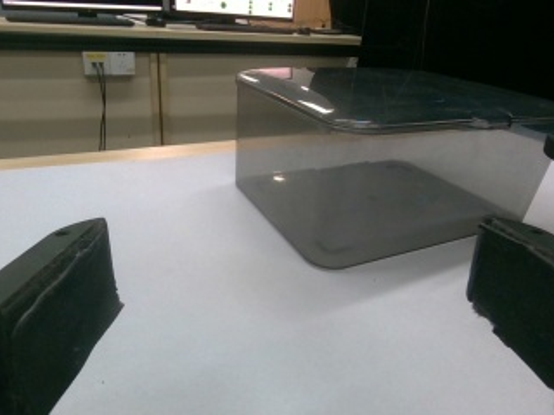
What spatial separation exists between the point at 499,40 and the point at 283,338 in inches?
58.77

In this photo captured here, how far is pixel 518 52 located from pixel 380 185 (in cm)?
136.8

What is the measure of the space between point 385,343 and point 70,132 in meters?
1.413

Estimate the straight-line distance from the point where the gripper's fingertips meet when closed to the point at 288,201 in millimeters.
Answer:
159

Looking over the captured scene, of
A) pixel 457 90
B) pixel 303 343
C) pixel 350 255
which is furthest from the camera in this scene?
pixel 457 90

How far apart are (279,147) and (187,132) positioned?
54.25 inches

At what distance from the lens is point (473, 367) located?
0.196 m

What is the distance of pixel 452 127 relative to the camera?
0.239m

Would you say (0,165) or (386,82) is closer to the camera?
(386,82)

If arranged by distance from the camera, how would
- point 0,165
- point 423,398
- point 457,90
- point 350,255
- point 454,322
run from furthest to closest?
point 0,165 > point 457,90 > point 350,255 > point 454,322 > point 423,398

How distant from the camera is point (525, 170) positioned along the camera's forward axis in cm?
30.3

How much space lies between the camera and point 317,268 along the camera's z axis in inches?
10.09

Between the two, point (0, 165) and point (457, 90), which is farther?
point (0, 165)

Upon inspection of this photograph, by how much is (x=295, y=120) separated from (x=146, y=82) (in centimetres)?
130.2

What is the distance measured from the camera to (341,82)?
0.304 meters

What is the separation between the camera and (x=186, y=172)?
0.380 m

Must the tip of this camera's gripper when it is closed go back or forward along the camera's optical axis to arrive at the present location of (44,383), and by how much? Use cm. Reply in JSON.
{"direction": "back", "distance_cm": 5.3}

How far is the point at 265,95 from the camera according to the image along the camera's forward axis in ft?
0.903

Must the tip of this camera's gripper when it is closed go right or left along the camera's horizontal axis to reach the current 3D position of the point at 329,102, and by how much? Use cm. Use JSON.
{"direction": "right", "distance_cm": 3.0}

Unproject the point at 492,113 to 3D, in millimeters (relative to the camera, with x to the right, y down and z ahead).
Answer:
(142, -62, 256)

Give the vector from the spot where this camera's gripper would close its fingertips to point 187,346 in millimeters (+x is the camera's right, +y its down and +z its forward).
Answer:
(-48, 63, 74)

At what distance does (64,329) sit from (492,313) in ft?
0.297

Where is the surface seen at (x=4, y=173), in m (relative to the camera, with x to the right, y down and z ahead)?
(-0.260, -0.032, 0.340)

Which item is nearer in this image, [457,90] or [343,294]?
[343,294]

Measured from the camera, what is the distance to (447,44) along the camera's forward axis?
1.417 metres

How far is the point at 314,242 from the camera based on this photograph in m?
0.252

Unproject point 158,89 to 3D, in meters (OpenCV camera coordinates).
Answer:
(-0.455, -0.453, 1.409)
